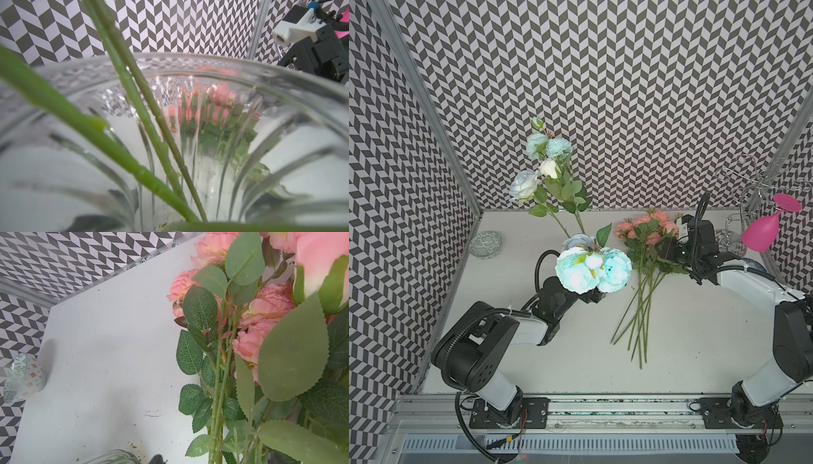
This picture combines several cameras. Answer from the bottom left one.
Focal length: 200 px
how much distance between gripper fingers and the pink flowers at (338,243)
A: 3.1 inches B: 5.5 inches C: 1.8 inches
B
